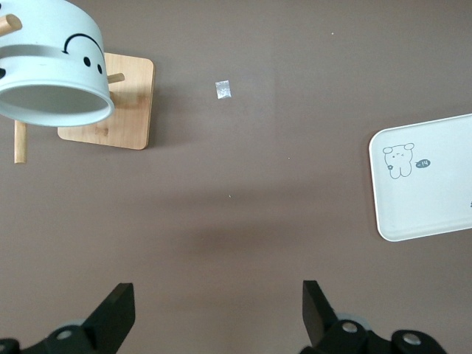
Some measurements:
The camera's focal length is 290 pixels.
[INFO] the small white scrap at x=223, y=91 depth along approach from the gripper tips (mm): 369
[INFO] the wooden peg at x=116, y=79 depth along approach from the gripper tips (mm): 217
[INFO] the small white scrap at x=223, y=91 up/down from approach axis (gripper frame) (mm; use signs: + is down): -190
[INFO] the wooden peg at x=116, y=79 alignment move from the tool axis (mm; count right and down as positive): (-146, -174)
